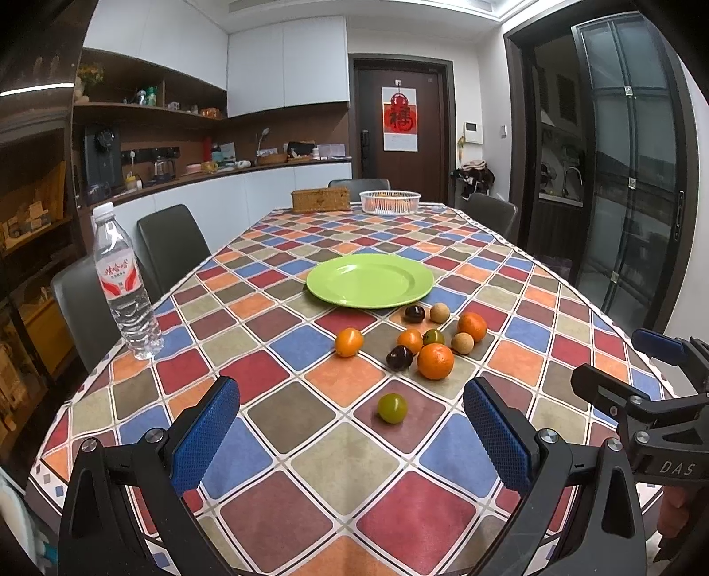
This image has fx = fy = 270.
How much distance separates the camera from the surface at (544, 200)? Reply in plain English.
Maybe 5.7 ft.

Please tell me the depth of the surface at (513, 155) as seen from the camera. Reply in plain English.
Approximately 5.3 ft.

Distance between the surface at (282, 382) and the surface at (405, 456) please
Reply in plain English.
The distance is about 0.5 ft.

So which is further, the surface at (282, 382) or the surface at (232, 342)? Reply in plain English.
Looks like the surface at (232, 342).

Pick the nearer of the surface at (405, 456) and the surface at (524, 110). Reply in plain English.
The closer one is the surface at (405, 456).

